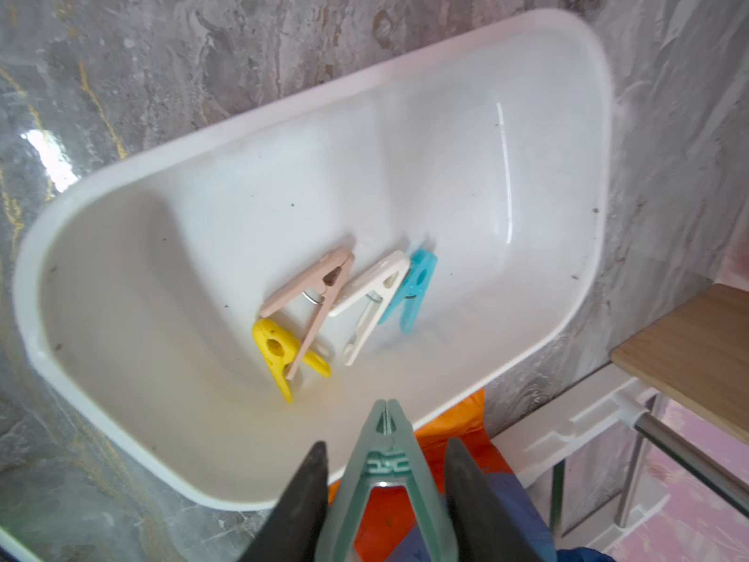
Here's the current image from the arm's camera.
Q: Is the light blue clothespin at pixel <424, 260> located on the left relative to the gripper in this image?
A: Nope
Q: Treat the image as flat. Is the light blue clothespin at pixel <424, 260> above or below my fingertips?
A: In the image, the light blue clothespin at pixel <424, 260> is above the fingertips.
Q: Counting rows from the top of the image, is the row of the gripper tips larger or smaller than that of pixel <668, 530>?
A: The row number is smaller for the gripper tips.
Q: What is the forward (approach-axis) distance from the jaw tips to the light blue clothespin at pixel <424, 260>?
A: Moving straight along its axis, the tool tip reaches the level of the light blue clothespin at pixel <424, 260> after 12.5 cm.
